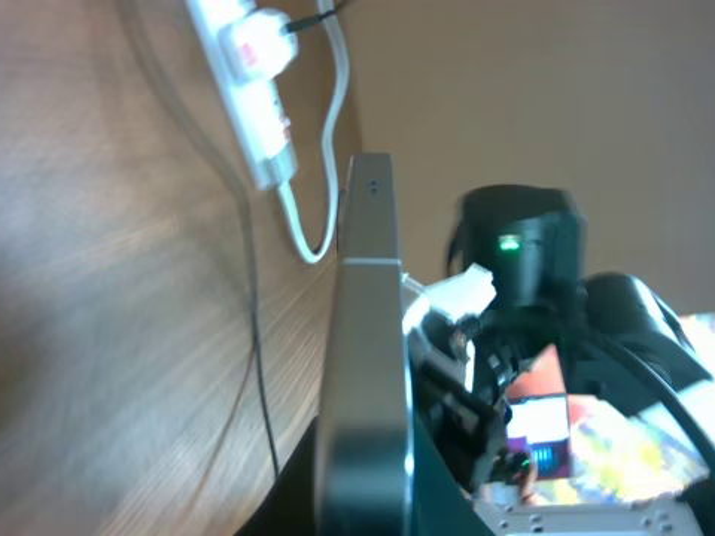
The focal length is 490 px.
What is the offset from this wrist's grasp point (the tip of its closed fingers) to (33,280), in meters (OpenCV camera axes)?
(-0.157, -0.028, 0.138)

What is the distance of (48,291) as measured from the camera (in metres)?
0.241

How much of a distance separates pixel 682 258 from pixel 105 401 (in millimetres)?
915

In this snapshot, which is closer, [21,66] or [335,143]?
[21,66]

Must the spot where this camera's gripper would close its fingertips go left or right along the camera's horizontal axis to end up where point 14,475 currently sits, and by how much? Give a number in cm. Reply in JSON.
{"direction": "left", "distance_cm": 15.3}

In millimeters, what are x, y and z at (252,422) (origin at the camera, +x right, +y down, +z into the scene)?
(-90, 132, 414)

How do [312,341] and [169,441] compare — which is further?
[312,341]

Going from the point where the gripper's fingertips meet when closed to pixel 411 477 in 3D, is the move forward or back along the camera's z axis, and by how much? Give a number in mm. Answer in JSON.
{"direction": "back", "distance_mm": 32}

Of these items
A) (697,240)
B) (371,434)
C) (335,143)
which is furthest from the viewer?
(697,240)

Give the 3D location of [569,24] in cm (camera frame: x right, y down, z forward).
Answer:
(33.2, -38.1, 74.6)

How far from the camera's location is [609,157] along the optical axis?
79.9 centimetres

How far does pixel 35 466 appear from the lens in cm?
22.4

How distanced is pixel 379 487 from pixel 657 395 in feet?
0.926

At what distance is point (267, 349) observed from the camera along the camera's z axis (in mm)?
452

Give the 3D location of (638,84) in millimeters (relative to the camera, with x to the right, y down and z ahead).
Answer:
(444, -291, 752)

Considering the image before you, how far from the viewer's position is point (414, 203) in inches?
35.62

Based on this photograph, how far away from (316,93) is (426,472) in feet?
2.132

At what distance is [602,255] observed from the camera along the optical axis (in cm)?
85.9

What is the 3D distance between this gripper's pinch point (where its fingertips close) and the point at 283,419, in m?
0.401

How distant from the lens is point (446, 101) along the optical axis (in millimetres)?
828

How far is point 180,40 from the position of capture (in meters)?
0.369

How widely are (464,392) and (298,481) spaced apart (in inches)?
7.38

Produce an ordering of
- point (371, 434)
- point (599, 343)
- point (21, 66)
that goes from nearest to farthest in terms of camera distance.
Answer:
point (371, 434) < point (21, 66) < point (599, 343)

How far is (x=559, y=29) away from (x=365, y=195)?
2.602 ft

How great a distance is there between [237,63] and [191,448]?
302 millimetres

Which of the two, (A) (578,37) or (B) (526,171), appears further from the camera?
(B) (526,171)

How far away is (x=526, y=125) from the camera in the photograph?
2.660 ft
